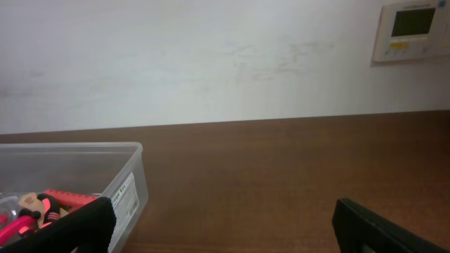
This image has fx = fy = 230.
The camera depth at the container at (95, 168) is 0.369 metres.
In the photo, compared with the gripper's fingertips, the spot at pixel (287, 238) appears lower.
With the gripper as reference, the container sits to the left.
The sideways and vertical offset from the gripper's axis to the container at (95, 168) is 0.208 metres to the left and 0.146 metres down.
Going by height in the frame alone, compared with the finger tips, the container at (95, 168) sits higher.
